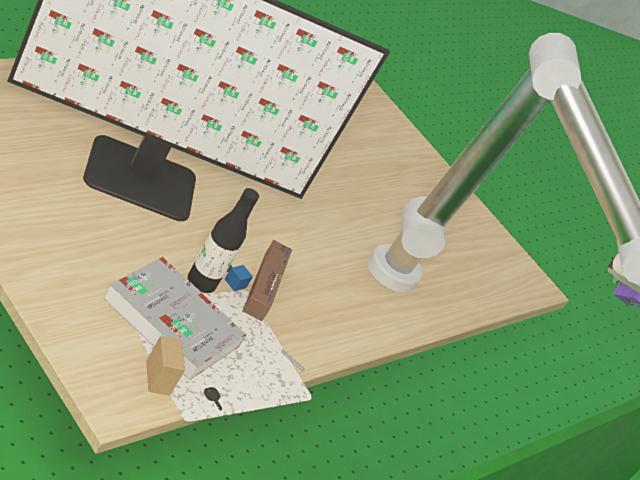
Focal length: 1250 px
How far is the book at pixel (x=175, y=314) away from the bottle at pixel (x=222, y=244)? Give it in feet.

0.5

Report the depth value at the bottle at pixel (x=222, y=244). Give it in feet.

7.4

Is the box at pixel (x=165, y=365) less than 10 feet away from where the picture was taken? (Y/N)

Y

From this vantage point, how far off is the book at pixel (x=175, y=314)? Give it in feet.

7.2

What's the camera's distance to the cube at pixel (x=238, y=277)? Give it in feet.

7.7

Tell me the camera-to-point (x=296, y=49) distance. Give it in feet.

7.5

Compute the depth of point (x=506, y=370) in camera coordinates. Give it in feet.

12.0

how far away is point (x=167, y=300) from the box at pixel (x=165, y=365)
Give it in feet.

0.6

